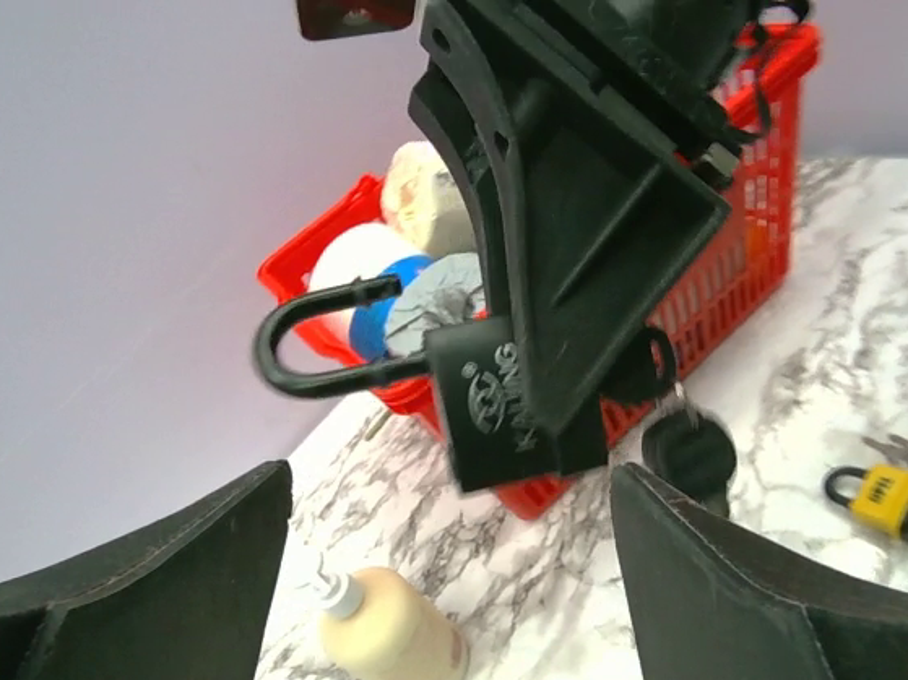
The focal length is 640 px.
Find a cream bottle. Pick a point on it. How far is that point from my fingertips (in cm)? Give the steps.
Where the fingertips would meet: at (449, 477), depth ~ 14.9 cm
Cream bottle: at (392, 632), depth ~ 44.8 cm
Ahead = object depth - fingertip depth = 44.8 - 14.9 = 29.9 cm
Right of the fingertips ~ -5.4 cm
Down from the fingertips ~ 14.7 cm
Total distance = sqrt(ahead**2 + right**2 + down**2) = sqrt(29.9**2 + (-5.4)**2 + 14.7**2) = 33.8 cm
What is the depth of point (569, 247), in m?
0.183
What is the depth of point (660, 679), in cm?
11.3
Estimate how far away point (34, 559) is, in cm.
65.0
